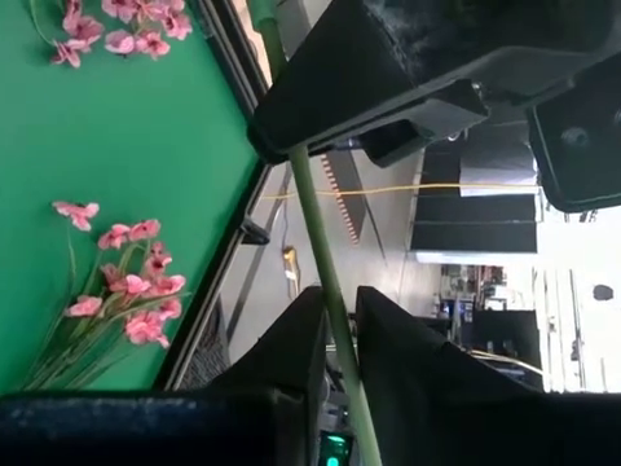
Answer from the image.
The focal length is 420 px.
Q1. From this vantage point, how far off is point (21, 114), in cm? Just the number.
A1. 33.7

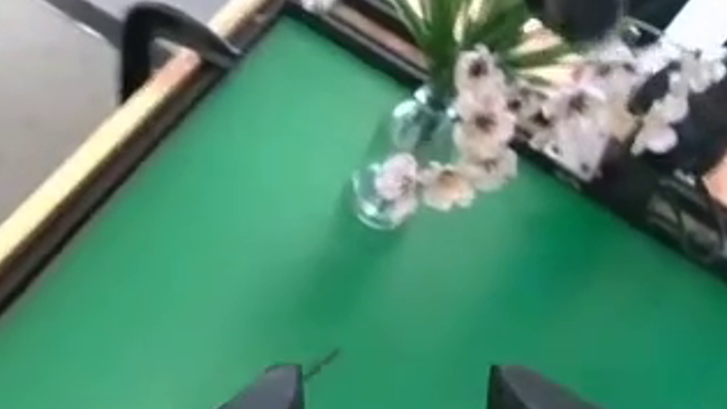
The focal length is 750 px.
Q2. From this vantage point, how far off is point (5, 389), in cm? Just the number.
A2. 47.3

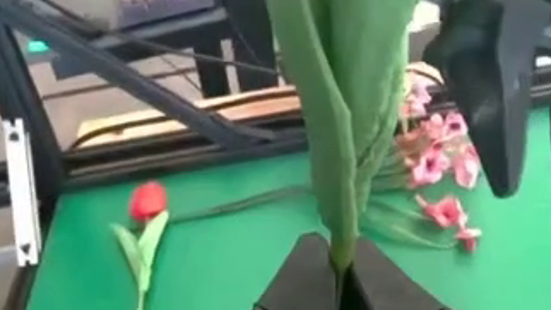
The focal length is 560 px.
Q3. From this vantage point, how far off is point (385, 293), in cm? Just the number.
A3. 7.7

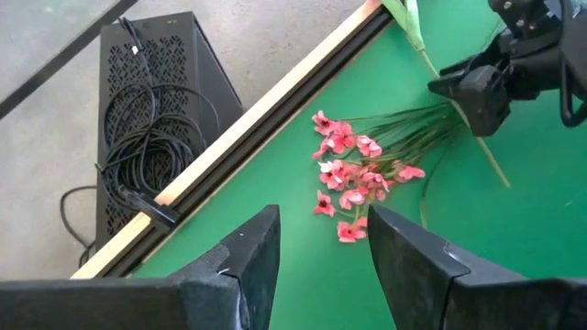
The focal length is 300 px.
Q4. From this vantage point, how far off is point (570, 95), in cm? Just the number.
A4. 24.6

